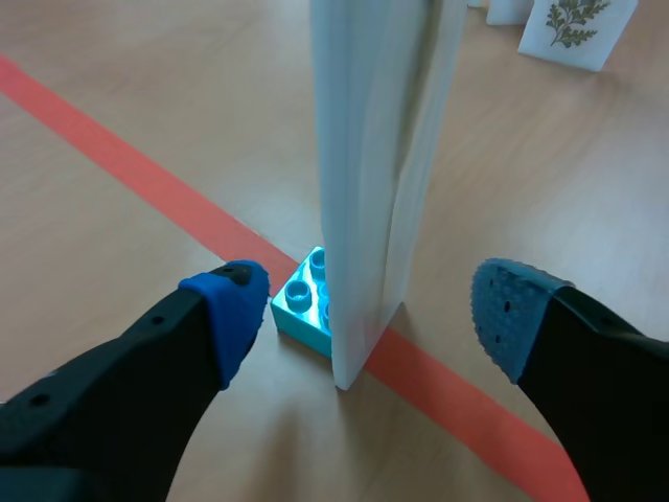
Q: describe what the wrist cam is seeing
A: Two black gripper fingers with blue textured tips are open over a light wood-look table. Between them are a tall white upright object and a small shiny cyan studded brick partly hidden behind it, both over a diagonal red stripe. At the top edge there are some white items, one with a green leafy print.
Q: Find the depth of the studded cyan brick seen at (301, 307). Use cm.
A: The studded cyan brick seen at (301, 307) sits about 14.4 centimetres away.
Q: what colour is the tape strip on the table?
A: Red
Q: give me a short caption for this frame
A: Open gripper around a white upright object and toy brick
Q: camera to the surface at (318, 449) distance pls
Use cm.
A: I'd estimate 13.6 centimetres.
